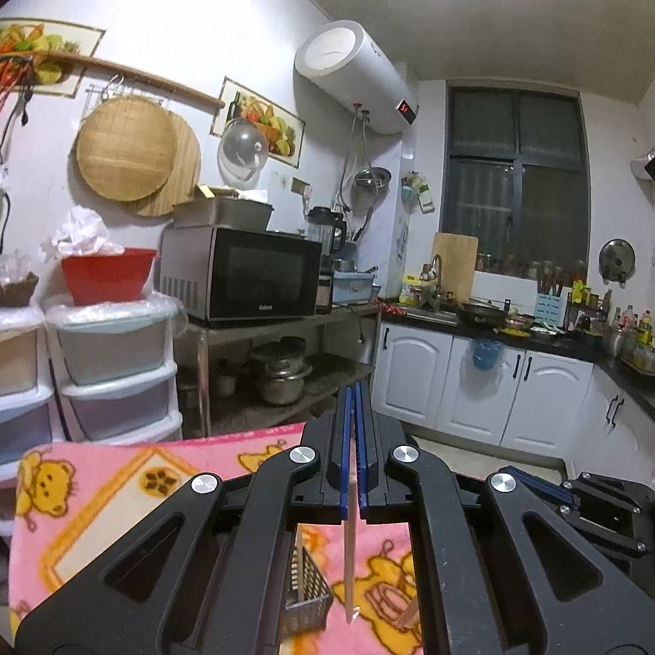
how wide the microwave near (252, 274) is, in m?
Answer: 0.267 m.
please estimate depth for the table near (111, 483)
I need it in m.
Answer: 0.399 m.
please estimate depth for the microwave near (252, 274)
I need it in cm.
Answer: 86.3 cm.
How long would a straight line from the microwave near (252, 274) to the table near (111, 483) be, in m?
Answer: 0.664 m.
